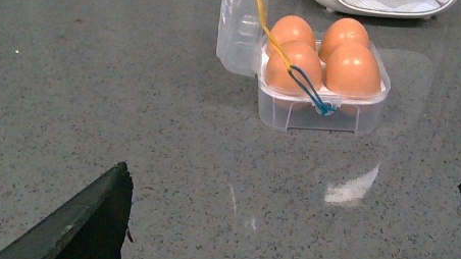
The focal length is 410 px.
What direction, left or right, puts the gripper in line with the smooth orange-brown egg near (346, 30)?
Should be right.
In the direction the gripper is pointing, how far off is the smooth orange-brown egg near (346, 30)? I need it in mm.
237 millimeters or so.
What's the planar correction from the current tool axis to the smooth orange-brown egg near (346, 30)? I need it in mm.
It's 62 millimeters to the right and 53 millimeters down.
